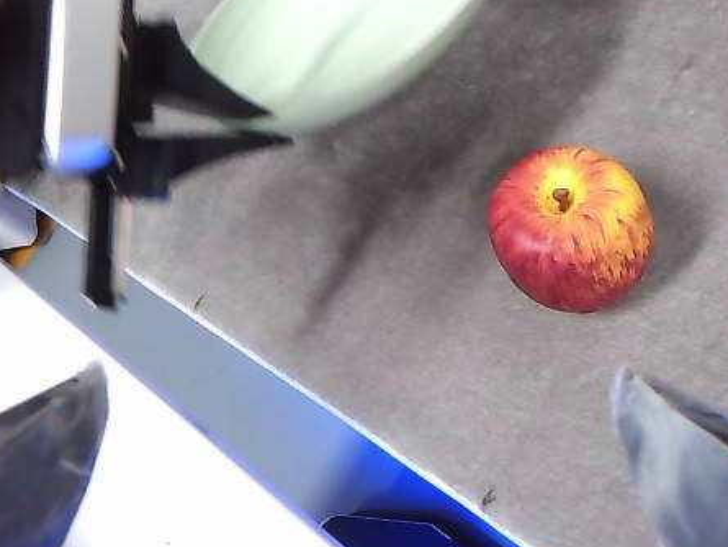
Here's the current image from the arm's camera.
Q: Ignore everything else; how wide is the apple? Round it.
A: Looks like 7 cm.
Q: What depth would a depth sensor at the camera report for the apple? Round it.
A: Estimated at 31 cm.
